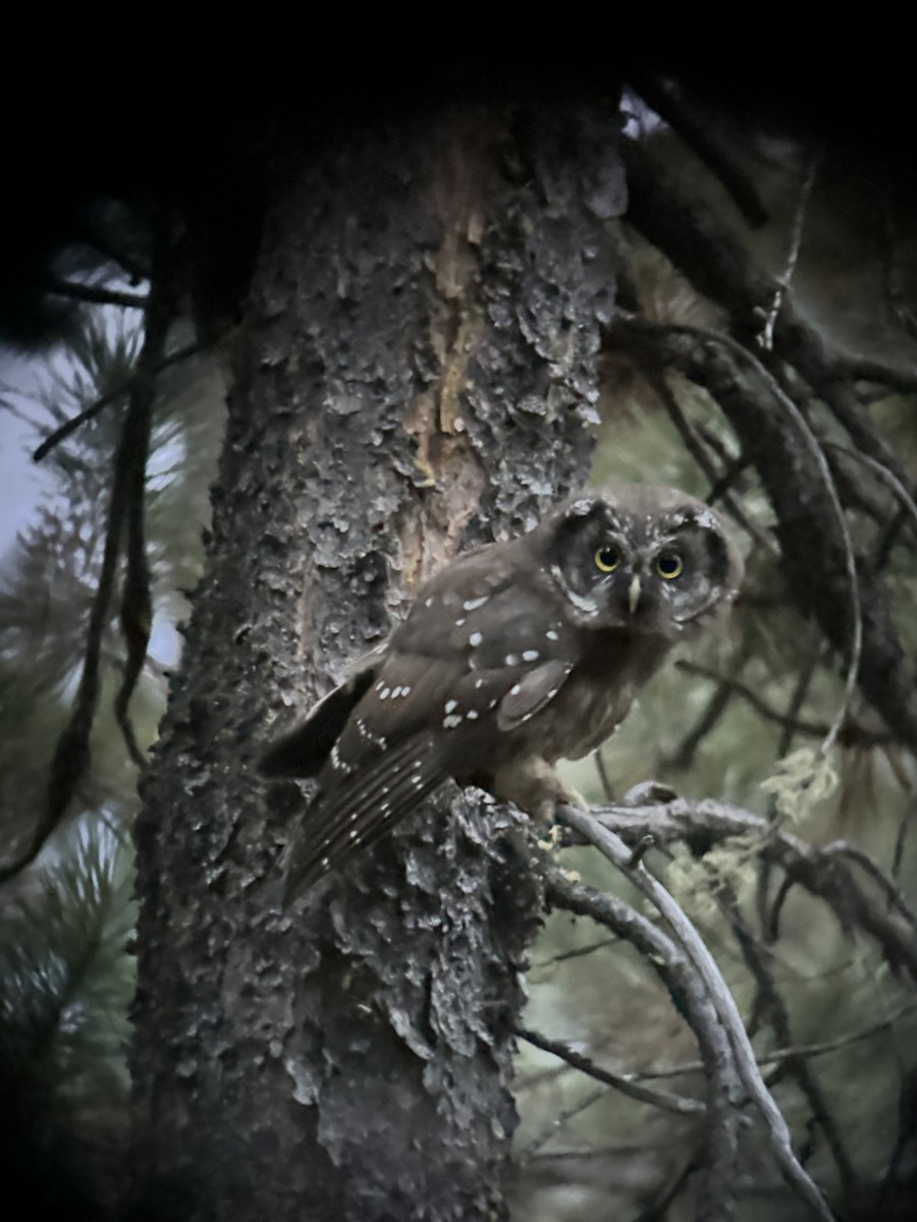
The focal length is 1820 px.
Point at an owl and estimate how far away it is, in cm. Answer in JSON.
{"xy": [506, 667], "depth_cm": 81.2}
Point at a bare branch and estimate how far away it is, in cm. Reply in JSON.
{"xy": [611, 1077], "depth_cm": 82.8}
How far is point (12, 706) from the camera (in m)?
0.882
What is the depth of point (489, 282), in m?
0.873
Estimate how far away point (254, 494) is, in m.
0.873
